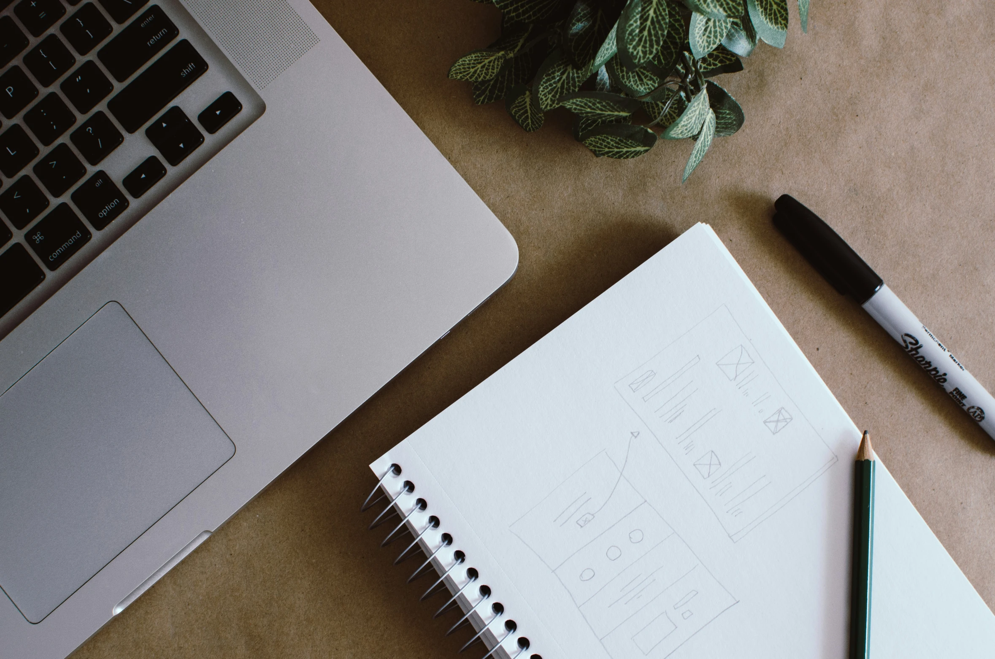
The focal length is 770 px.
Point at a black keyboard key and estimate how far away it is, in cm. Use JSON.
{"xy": [157, 86], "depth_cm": 28.7}
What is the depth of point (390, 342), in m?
0.291
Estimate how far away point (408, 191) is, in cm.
29.6
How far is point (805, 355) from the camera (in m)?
0.322
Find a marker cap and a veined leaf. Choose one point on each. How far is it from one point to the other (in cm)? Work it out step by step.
Marker cap: at (826, 250), depth ≈ 31.6 cm
Veined leaf: at (599, 104), depth ≈ 28.9 cm
Gap in the image plane ≈ 10.9 cm
Depth gap = 31.6 - 28.9 = 2.7 cm
Total distance = √(gap in the image plane² + depth gap²) = √(10.9² + 2.7²) = 11.2 cm
